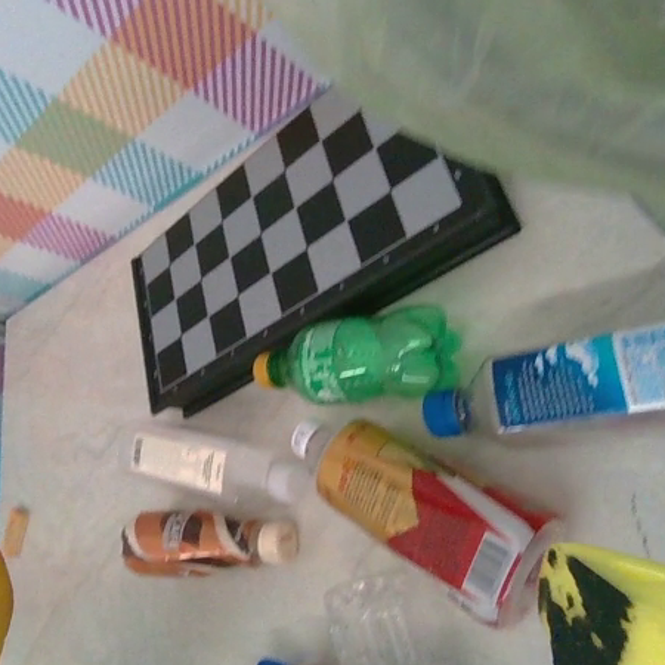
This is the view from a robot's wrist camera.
Prompt: Would moving the small brown bottle near [198, 540] leftward in the camera view bring it horizontally closer to the red-and-yellow labelled bottle near [426, 510]?
Response: no

Prompt: If the robot finishes with the small brown bottle near [198, 540] and moves on to the green bottle near [367, 356], is its sideways motion in the image to the right or left?
Response: right

